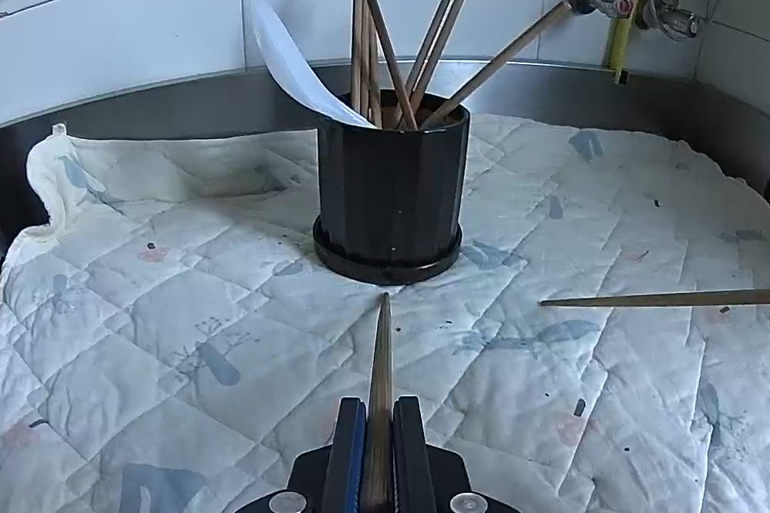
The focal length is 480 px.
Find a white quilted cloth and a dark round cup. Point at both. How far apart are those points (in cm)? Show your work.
White quilted cloth: at (170, 348), depth ≈ 26.6 cm
Dark round cup: at (388, 187), depth ≈ 28.9 cm
Difference in the image plane ≈ 16.5 cm
Depth difference = 28.9 - 26.6 = 2.3 cm
Straight-line distance = √(difference in the image plane² + depth difference²) = √(16.5² + 2.3²) = 16.7 cm
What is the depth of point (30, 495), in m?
0.173
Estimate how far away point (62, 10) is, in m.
0.300
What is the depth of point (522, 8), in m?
0.446
